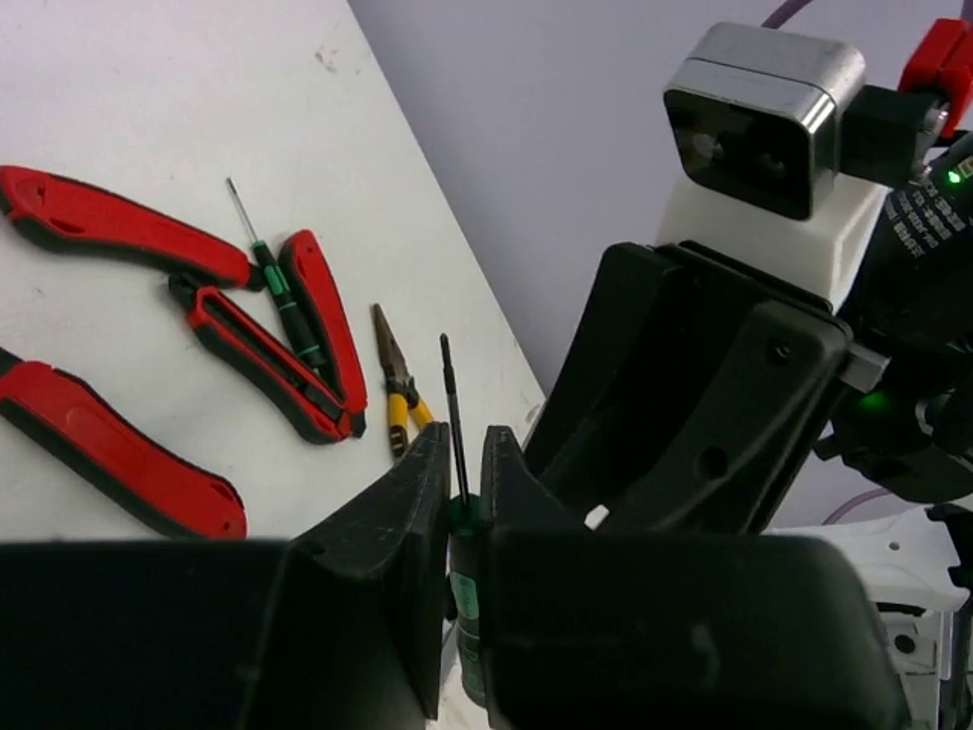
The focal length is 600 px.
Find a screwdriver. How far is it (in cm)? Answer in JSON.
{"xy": [298, 333], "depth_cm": 41.9}
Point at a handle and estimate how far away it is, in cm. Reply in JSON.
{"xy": [177, 498], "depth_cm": 30.5}
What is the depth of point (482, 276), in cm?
71.4
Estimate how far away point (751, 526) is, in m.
0.169
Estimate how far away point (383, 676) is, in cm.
6.6
